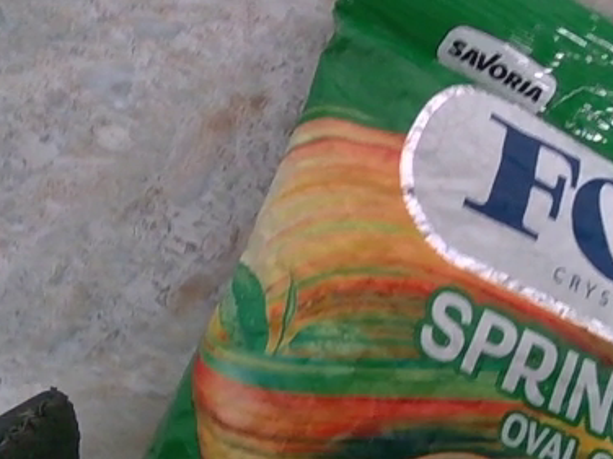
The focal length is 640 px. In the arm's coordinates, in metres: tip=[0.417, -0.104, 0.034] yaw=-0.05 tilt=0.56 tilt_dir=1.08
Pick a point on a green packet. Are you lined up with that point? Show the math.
Green packet: at (504, 300)
Going straight down, the gripper lands at: (380, 424)
Gap right in the image ≈ 0.020 m
Gap up in the image ≈ 0.018 m
Image right, in the arm's axes = (cos(yaw), sin(yaw)) = (cos(-0.05), sin(-0.05)) = (0.999, -0.050)
Image up, in the arm's axes = (-sin(yaw), cos(yaw)) = (0.050, 0.999)
Move = gap right · image right + gap up · image up = 0.020 · (0.999, -0.050) + 0.018 · (0.050, 0.999) = (0.021, 0.017) m
Target = tip + move = (0.417, -0.104) + (0.021, 0.017) = (0.438, -0.087) m
Length of the move = √(0.021² + 0.017²) = 0.027 m
Lined up (within 0.02 m)? 0.027 ≥ 0.02, so no
